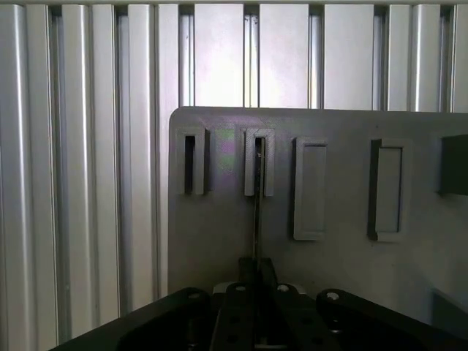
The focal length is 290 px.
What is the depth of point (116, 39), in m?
0.18
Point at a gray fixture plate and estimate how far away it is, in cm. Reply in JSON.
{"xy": [329, 248], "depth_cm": 17.1}
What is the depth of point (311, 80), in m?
0.18
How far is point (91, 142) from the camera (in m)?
0.18
